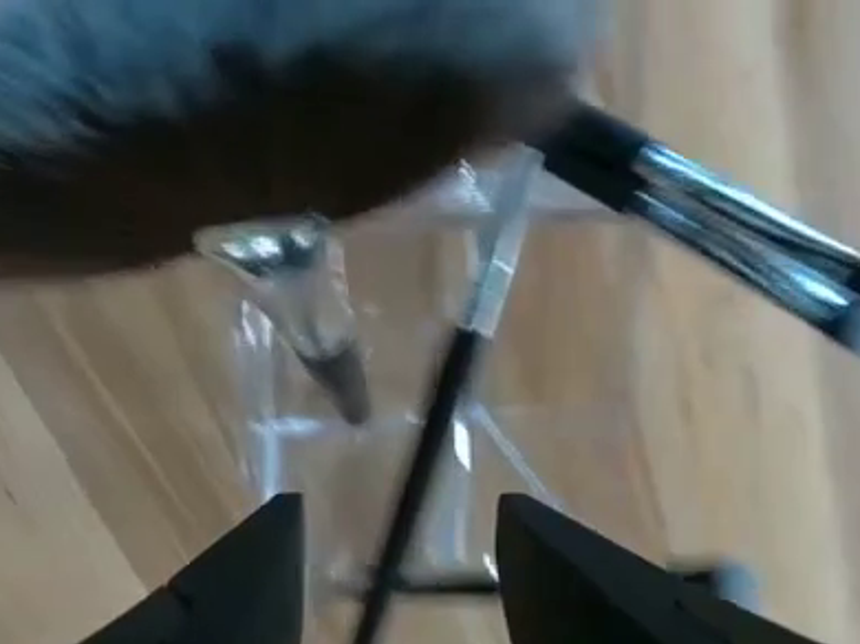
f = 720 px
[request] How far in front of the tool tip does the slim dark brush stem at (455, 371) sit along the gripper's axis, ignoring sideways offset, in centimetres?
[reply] 10.5 centimetres
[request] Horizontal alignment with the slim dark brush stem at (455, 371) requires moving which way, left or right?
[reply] right
